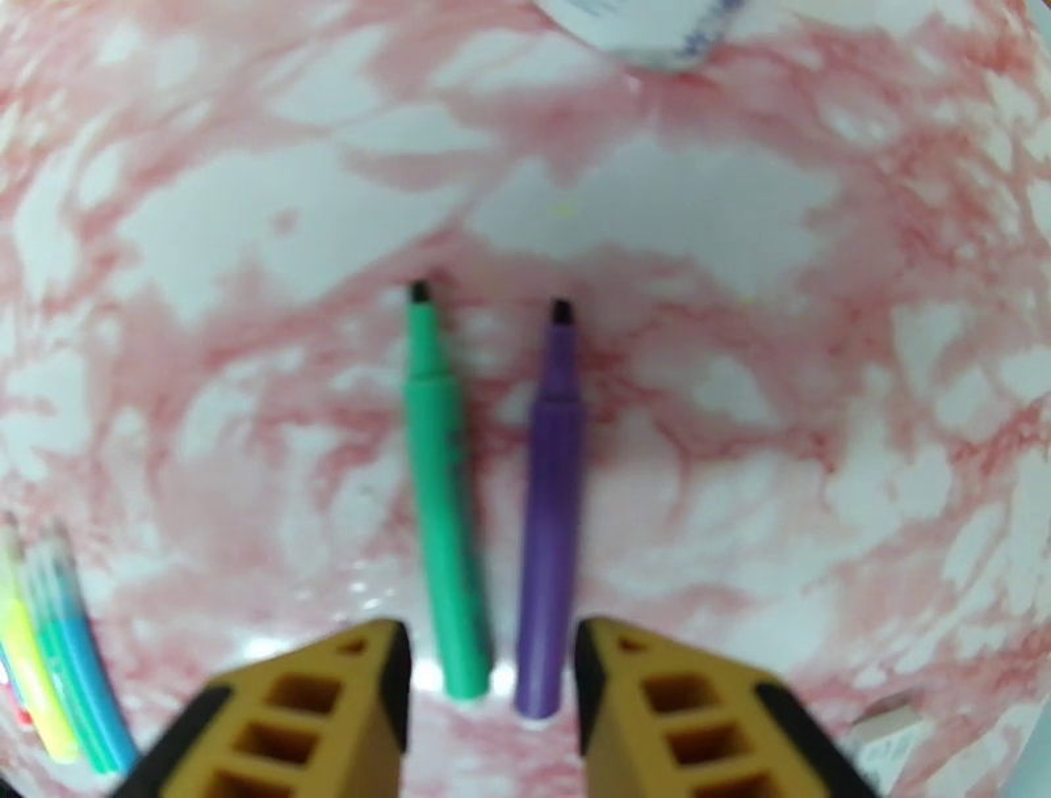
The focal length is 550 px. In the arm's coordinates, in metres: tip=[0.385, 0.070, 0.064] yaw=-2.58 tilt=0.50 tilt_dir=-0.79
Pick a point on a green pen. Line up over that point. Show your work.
Green pen: at (443, 513)
Spot straight below the gripper: (527, 570)
Offset right in the picture: about -0.021 m
Offset up in the picture: about 0.015 m
Picture right, in the arm's axes = (cos(yaw), sin(yaw)) = (cos(-2.58), sin(-2.58)) = (-0.846, -0.533)
Picture up, in the arm's axes = (-sin(yaw), cos(yaw)) = (0.533, -0.846)
Move = offset right * picture right + offset up * picture up = -0.021 * (-0.846, -0.533) + 0.015 * (0.533, -0.846) = (0.026, -0.001) m
Target = tip + move = (0.385, 0.070) + (0.026, -0.001) = (0.411, 0.069) m
Length of the move = sqrt(0.026^2 + (-0.001)^2) = 0.026 m
Lined up before moving (within 0.02 m)? 0.026 >= 0.02, so no
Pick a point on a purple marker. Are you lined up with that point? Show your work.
Purple marker: at (556, 425)
Spot straight below the gripper: (527, 570)
Offset right in the picture: about 0.007 m
Offset up in the picture: about 0.037 m
Picture right, in the arm's axes = (cos(yaw), sin(yaw)) = (cos(-2.58), sin(-2.58)) = (-0.846, -0.533)
Picture up, in the arm's axes = (-sin(yaw), cos(yaw)) = (0.533, -0.846)
Move = offset right * picture right + offset up * picture up = 0.007 * (-0.846, -0.533) + 0.037 * (0.533, -0.846) = (0.014, -0.035) m
Target = tip + move = (0.385, 0.070) + (0.014, -0.035) = (0.399, 0.035) m
Length of the move = sqrt(0.014^2 + (-0.035)^2) = 0.038 m
Lined up (within 0.02 m)? 0.038 >= 0.02, so no
